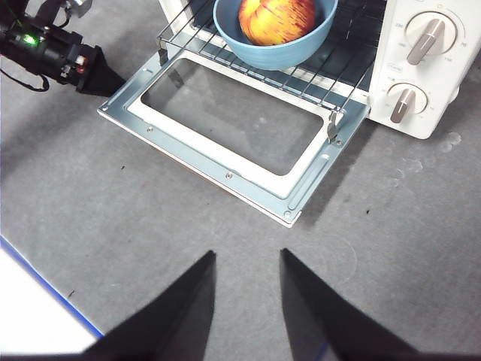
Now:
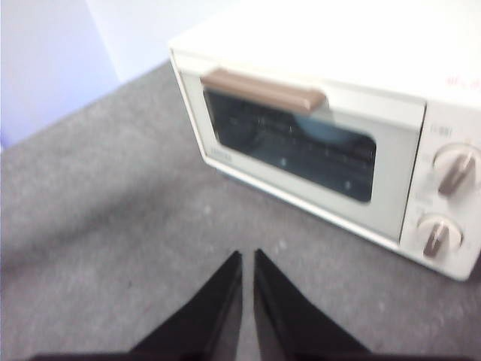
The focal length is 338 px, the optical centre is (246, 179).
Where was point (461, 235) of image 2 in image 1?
[427, 98]
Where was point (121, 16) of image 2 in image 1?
out of view
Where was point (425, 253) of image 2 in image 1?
[392, 119]
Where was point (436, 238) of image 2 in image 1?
[403, 103]
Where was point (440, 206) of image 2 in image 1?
[409, 72]
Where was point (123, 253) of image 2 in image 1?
[110, 140]
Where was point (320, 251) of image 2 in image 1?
[298, 124]
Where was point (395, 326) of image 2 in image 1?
[361, 182]
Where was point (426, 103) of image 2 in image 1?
out of view
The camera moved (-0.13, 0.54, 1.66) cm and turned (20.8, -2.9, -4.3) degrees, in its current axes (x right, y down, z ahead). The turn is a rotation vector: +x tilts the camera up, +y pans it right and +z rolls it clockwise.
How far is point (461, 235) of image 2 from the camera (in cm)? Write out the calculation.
Same point in image 1: (427, 98)
Lens distortion: small
Without the rotation = (427, 98) rotated by (-20.8, 2.9, 4.3) degrees = (448, 237)
Disparity in x = 448 - 461 = -13 px
Pixels from centre = 448 - 246 = 202 px
Depth = (focal length * move right - pixels from centre * move ahead) / disparity = (338 * (-0.13) - 202 * 1.66) / (-13) = (-43.94 - 335.32) / (-13) = -379.26 / (-13) = 29.2 cm
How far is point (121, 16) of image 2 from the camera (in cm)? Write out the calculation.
Same point in image 1: out of view, so can't triangulate
Depth by eye ≈ 95.0 cm
